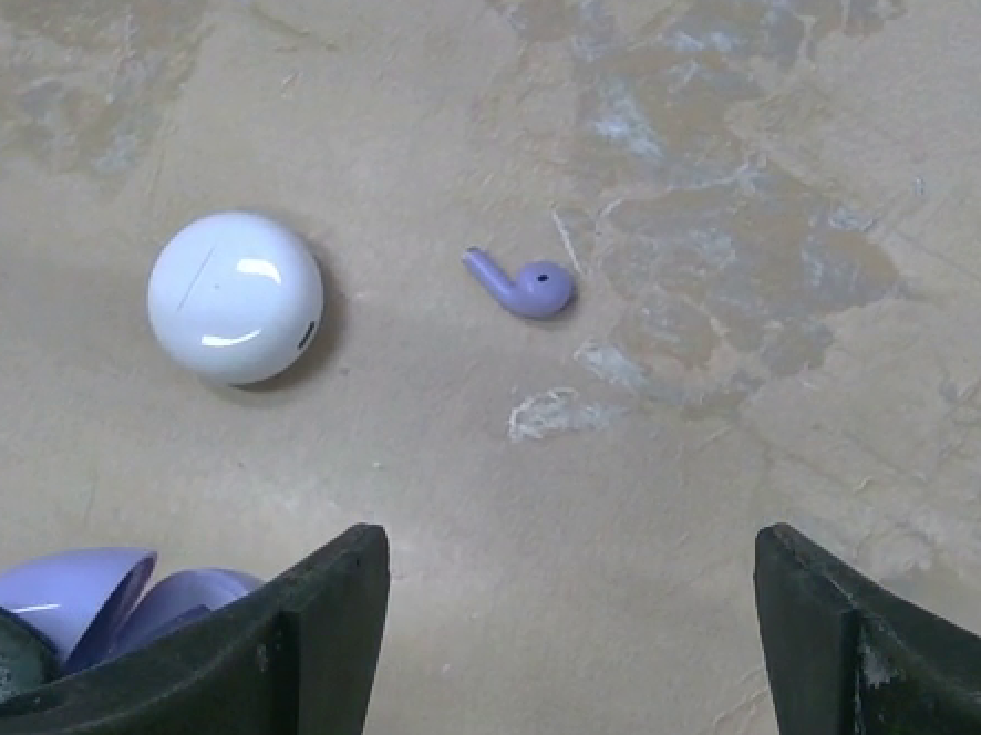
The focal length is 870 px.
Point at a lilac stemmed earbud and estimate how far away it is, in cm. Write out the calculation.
Position in the image: (543, 286)
Endpoints: (478, 278), (571, 296)
Apparent span = sqrt((571 - 478)**2 + (296 - 278)**2) = 95 px
Physical span ~ 2.8 cm
Distance from the camera = focal length * physical span / apparent span = 870 * 2.8 / 95 = 25.6 cm
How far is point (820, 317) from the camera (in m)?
0.243
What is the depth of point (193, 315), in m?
0.239
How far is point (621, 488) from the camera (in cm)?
24.2
